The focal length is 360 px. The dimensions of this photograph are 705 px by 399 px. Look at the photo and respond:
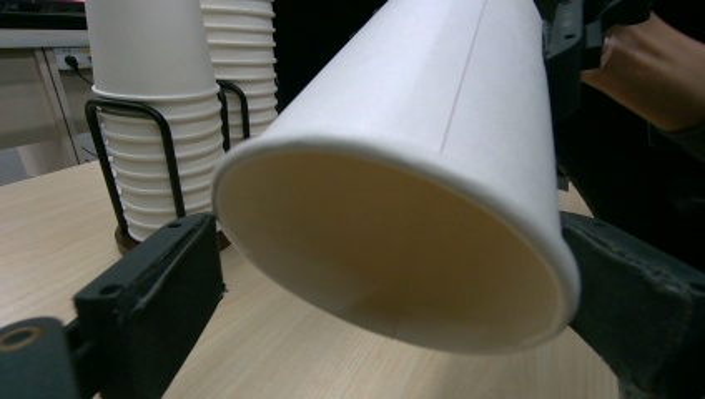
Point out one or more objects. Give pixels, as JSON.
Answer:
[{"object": "cup", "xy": [399, 206]}]

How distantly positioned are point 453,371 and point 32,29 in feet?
4.585

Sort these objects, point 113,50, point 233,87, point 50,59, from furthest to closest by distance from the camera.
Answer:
point 50,59 > point 233,87 > point 113,50

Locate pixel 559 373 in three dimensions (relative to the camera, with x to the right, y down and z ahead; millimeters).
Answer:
(124, 104, 214)

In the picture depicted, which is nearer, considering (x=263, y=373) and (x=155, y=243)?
(x=155, y=243)

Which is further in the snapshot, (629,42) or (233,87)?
(233,87)

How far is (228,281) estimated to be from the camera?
269 millimetres

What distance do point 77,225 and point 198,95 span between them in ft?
0.593

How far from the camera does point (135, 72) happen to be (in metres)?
0.230

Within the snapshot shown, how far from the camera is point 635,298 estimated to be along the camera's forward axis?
0.063 m

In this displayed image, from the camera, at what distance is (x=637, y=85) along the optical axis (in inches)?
7.57

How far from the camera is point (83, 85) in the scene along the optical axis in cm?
108.5

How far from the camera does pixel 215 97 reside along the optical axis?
27.4 centimetres

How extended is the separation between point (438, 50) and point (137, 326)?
75mm

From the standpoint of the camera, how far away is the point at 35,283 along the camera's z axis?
0.255m

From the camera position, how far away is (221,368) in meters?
0.206

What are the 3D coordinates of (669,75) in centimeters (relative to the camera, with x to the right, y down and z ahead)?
(16.5, -6.5, 18.7)

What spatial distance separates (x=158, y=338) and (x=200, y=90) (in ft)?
0.740
